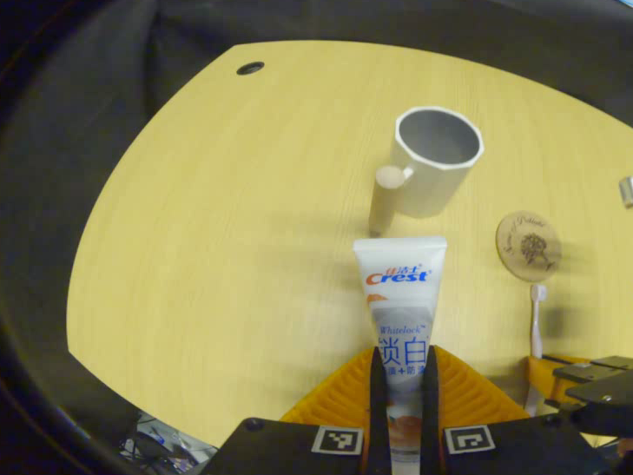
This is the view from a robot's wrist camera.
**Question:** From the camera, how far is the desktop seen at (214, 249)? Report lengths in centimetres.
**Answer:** I'd say 31.3cm.

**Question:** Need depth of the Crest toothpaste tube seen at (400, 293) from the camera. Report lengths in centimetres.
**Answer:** Around 11.3cm.

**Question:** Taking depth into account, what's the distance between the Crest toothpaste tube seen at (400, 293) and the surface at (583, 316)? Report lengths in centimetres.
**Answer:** About 31.2cm apart.

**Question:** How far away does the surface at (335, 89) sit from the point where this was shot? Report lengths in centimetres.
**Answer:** Roughly 41.1cm from the viewpoint.

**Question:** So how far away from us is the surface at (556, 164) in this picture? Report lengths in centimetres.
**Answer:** Approximately 29.5cm.

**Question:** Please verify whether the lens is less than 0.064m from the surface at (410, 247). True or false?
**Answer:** false

